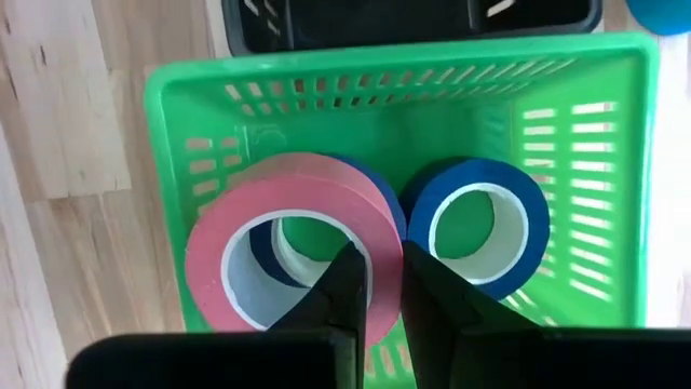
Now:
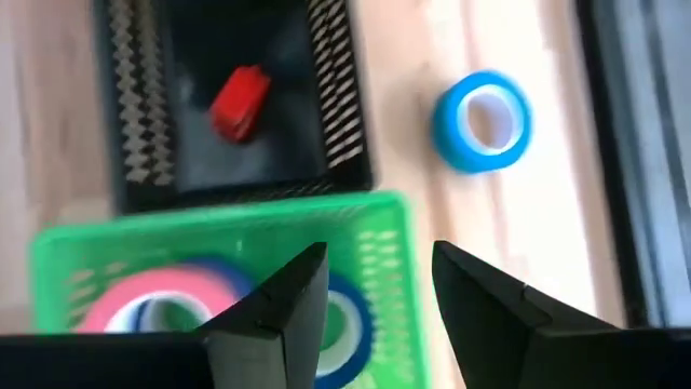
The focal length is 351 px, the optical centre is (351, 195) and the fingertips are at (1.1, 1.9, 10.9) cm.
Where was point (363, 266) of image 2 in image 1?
[526, 155]
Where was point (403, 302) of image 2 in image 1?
[610, 198]
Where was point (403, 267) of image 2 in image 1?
[623, 150]
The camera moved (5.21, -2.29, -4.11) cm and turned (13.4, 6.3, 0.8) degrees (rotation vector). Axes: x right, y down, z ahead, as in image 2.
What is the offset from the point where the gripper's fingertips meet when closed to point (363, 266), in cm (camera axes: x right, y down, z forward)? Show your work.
Match in image 1: (526, 155)
Lens distortion: small
Corrected for the turn = (526, 155) rotated by (-13.4, -6.3, -0.8) degrees = (480, 235)
Parallax in x = 480 - 363 = 117 px
Pixels from centre = 480 - 351 = 129 px
Depth = (focal length × move right - pixels from centre × move ahead) / parallax = (351 × 5.21 - 129 × (-4.11)) / 117 = (1828.71 - (-530.19)) / 117 = 2358.9 / 117 = 20.2 cm
Right of the camera = (x - centre x) × depth / focal length = (363 - 351) × 20.2 / 351 = 0.7 cm
Down from the camera = (y - centre y) × depth / focal length = (266 - 195) × 20.2 / 351 = 4.1 cm
From the fingertips = (right, down, depth) - fingertips = (0.7, 4.1, 20.2) - (1.1, 1.9, 10.9) = (-0.4, 2.2, 9.3) cm
Is that point where the fingertips would close? no
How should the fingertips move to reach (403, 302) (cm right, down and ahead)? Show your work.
Match in image 1: (610, 198)
Lens distortion: small
Corrected for the turn = (610, 198) rotated by (-13.4, -6.3, -0.8) degrees = (561, 275)
Parallax in x = 561 - 403 = 158 px
Pixels from centre = 561 - 351 = 210 px
Depth = (focal length × move right - pixels from centre × move ahead) / parallax = (351 × 5.21 - 210 × (-4.11)) / 158 = (1828.71 - (-863.1)) / 158 = 2691.81 / 158 = 17.0 cm
Right of the camera = (x - centre x) × depth / focal length = (403 - 351) × 17.0 / 351 = 2.5 cm
Down from the camera = (y - centre y) × depth / focal length = (302 - 195) × 17.0 / 351 = 5.2 cm
From the fingertips = (right, down, depth) - fingertips = (2.5, 5.2, 17.0) - (1.1, 1.9, 10.9) = (1.4, 3.3, 6.1) cm
Is that point where the fingertips would close? no
